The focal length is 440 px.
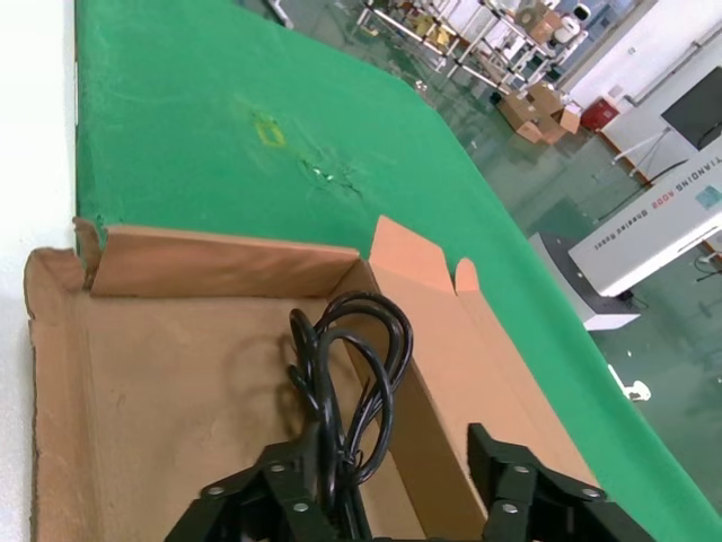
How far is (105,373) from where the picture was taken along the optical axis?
23.0cm

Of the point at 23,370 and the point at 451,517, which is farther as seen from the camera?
the point at 451,517

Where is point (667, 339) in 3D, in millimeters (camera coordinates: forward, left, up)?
(3163, -2197, -475)

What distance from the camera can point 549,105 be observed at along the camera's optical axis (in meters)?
4.46

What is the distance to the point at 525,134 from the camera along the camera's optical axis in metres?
4.52

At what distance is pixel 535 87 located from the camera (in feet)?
14.90

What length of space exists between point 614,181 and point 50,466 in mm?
6247

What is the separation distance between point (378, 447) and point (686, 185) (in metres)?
2.20

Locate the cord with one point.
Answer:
[344,383]

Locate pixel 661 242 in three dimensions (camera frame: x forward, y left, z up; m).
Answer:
(1.953, -1.331, 0.140)

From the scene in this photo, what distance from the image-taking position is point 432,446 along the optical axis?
28.2 centimetres

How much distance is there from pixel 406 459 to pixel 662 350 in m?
3.38

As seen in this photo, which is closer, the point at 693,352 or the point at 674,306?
the point at 693,352

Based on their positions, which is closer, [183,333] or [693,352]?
[183,333]

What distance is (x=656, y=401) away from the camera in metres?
2.48

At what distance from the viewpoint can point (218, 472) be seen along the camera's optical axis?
233 mm

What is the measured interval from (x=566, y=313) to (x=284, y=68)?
19.61 inches

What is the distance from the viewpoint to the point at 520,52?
467.9 centimetres
